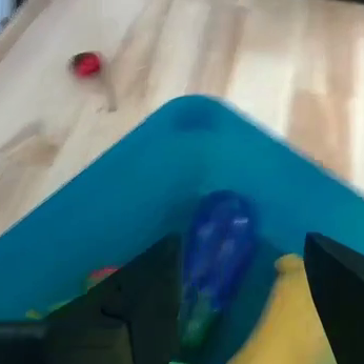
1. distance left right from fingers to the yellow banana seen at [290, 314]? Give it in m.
0.018 to the right
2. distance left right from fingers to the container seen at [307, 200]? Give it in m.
0.025 to the right
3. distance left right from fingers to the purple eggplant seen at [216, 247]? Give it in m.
0.012 to the left
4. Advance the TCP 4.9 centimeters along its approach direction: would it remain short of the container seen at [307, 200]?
Nope
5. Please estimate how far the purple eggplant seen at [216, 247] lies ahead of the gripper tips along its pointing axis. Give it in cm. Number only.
3.1
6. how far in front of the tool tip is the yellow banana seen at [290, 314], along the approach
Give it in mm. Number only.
14
